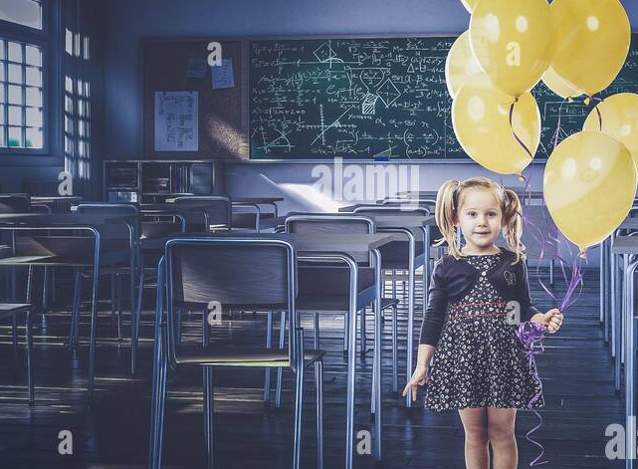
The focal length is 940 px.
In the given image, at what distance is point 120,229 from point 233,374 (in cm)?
85

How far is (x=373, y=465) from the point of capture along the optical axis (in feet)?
9.76

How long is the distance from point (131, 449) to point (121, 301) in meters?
3.53

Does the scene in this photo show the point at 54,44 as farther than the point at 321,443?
Yes

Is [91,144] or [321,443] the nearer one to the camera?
[321,443]

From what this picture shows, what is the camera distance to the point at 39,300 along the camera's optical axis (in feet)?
22.0

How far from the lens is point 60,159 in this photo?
9.29m

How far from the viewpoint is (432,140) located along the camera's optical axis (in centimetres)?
926

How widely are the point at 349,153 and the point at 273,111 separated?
0.90 metres

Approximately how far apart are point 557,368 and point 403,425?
126cm

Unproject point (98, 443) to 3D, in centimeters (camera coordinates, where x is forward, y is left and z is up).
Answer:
(326, 75, -71)

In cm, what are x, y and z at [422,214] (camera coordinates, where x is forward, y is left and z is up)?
(470, -52, 10)

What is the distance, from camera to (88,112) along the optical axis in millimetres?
9709

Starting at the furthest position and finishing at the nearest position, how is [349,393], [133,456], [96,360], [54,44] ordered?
[54,44]
[96,360]
[133,456]
[349,393]

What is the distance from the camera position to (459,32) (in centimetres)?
895

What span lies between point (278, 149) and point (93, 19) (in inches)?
90.3

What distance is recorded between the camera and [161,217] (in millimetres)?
5359

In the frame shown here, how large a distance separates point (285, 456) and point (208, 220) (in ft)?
8.17

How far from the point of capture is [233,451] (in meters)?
3.15

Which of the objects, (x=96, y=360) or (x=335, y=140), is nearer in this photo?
(x=96, y=360)

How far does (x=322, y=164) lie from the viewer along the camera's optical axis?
31.3 ft

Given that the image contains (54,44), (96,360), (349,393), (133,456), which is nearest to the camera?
(349,393)

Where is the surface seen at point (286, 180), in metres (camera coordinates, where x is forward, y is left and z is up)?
(9.64, 0.33, 0.55)
